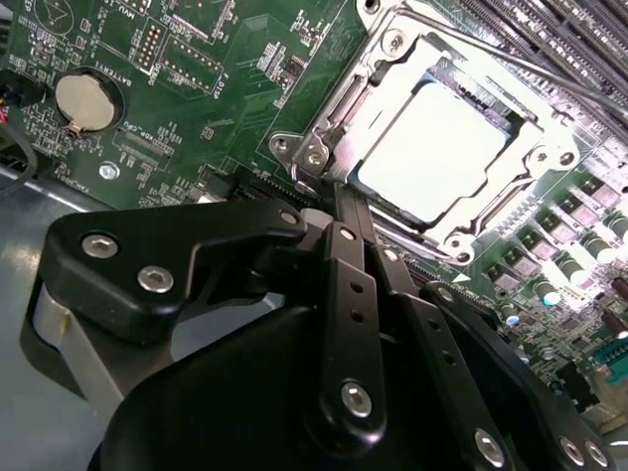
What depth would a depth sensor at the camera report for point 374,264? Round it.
approx. 0.12 metres
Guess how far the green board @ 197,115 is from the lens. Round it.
approx. 0.14 metres
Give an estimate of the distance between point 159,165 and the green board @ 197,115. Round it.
approx. 0.03 metres
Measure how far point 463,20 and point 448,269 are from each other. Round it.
approx. 0.10 metres
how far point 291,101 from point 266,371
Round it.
approx. 0.10 metres
